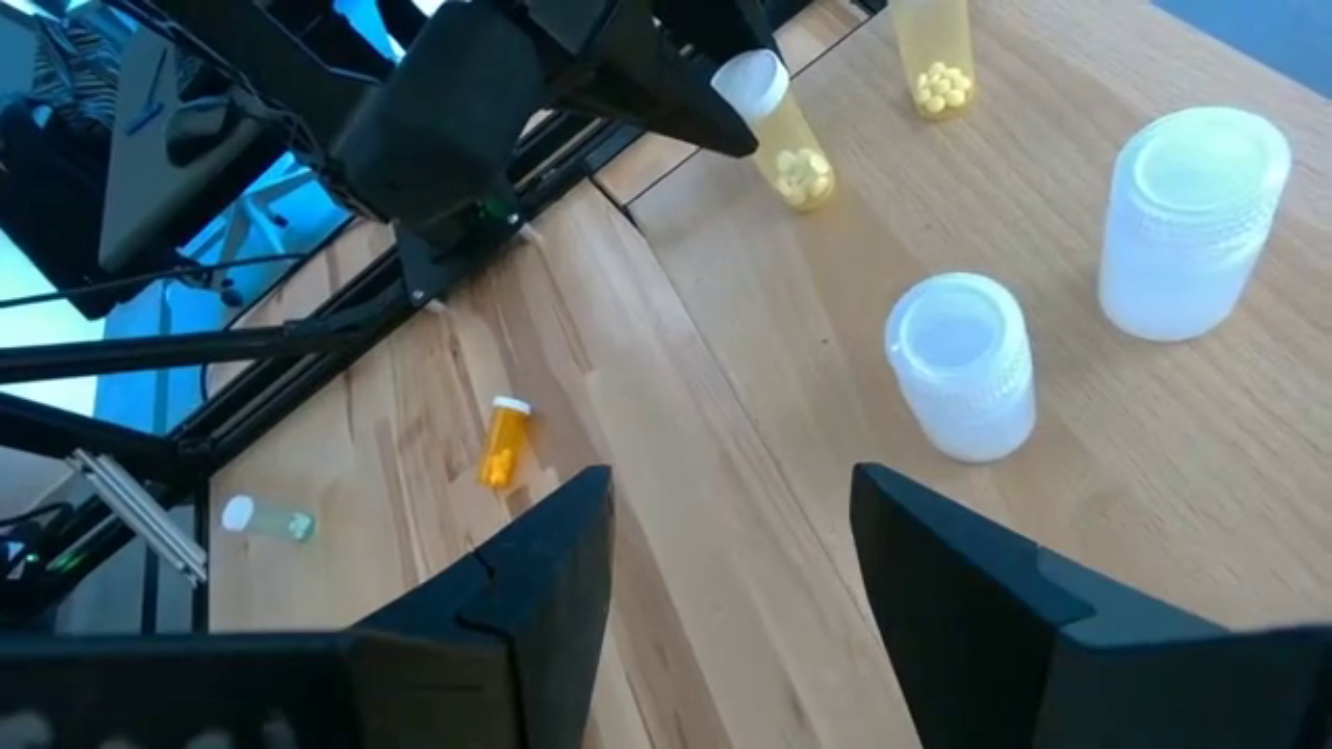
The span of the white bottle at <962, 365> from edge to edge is 3.0 cm.
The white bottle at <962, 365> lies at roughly 16.1 cm from the camera.
